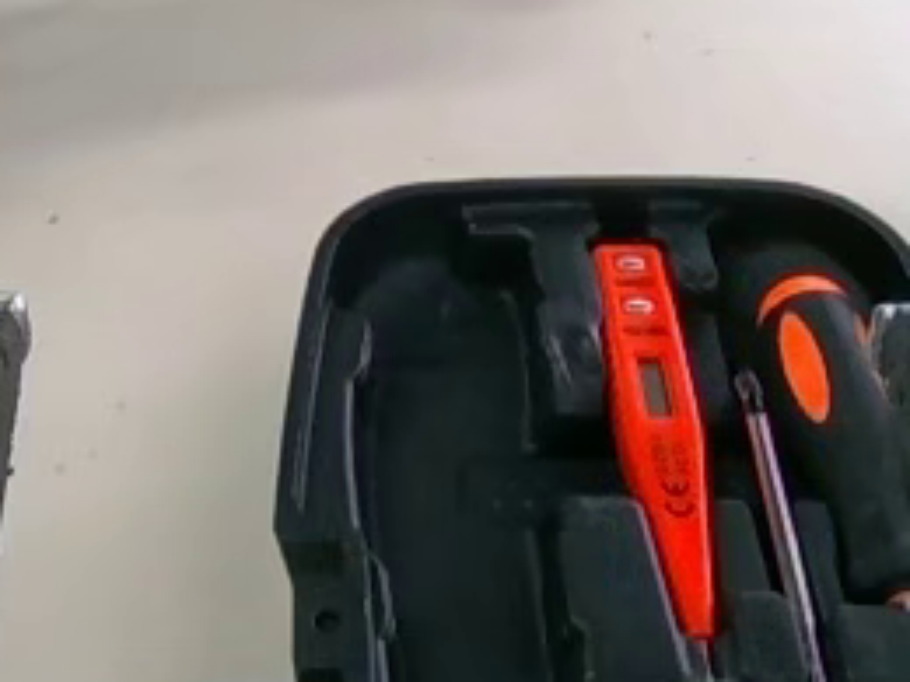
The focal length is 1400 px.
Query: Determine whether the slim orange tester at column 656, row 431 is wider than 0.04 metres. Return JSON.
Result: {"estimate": false}
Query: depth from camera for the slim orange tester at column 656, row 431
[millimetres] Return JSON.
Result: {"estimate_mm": 281}
